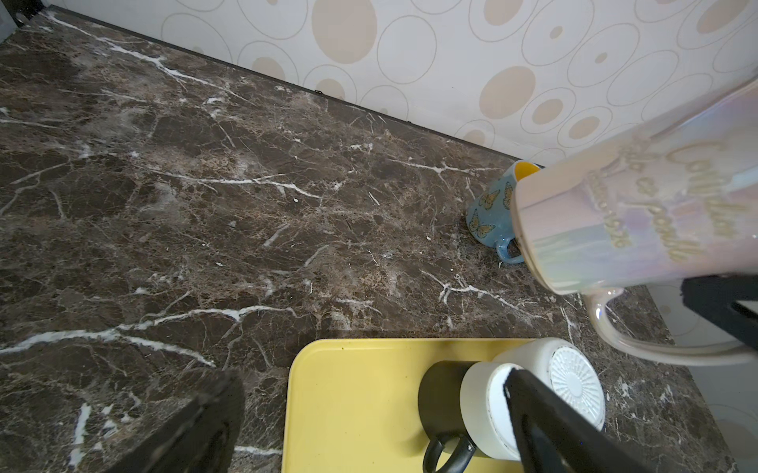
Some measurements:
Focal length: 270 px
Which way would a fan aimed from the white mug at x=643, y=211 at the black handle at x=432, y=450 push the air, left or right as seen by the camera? left
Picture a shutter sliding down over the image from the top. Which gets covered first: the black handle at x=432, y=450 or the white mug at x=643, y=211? the white mug
